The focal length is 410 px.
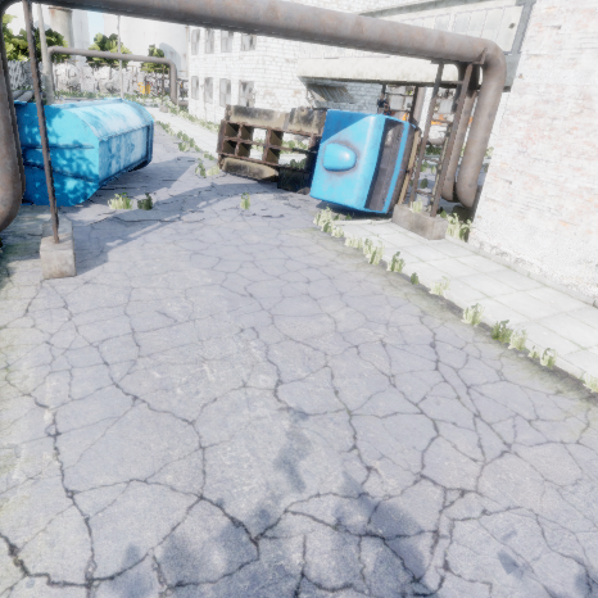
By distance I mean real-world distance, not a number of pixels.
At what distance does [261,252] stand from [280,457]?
6.11 meters

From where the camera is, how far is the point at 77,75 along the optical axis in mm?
57908

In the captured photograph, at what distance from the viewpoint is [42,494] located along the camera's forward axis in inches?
160

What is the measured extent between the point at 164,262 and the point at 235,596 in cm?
677

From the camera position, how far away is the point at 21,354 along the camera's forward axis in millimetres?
5742

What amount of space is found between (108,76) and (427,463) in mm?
72773

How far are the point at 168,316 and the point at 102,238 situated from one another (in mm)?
4182

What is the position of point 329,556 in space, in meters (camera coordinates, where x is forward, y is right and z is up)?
(3.96, 0.25, -2.30)

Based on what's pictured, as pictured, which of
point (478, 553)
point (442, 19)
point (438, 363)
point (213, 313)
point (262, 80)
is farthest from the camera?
point (262, 80)

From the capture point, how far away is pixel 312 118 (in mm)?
14932

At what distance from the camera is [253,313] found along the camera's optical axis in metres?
7.49

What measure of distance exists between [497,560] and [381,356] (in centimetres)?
309

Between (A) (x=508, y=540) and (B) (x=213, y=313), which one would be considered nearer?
(A) (x=508, y=540)

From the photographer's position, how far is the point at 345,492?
455 cm

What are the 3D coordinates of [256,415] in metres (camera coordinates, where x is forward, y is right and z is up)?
(5.33, -0.56, -1.45)

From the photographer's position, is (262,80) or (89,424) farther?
(262,80)

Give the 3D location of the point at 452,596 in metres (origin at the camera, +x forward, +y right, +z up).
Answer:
(3.83, 1.28, -2.50)

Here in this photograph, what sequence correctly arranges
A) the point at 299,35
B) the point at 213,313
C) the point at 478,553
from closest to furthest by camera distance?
the point at 478,553
the point at 213,313
the point at 299,35

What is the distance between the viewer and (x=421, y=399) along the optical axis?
5997mm

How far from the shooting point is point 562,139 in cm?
944

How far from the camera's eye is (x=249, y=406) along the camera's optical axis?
5454mm

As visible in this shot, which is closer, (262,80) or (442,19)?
(442,19)

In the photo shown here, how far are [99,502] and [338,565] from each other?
231cm
